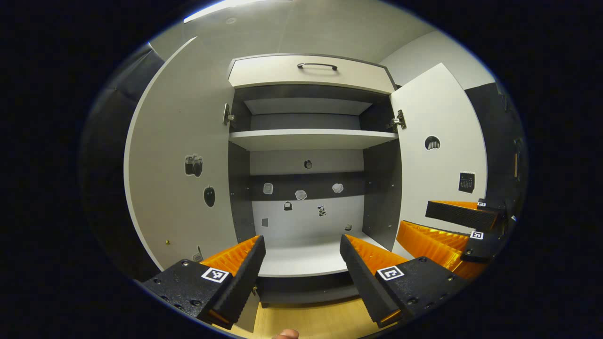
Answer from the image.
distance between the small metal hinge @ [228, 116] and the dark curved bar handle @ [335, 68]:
32.0cm
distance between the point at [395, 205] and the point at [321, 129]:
35.1cm
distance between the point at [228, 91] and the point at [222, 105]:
5.8cm
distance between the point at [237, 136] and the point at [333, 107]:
38.3cm
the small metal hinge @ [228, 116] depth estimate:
31.9cm
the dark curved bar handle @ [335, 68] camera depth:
30.7cm
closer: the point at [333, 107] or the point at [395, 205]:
the point at [395, 205]
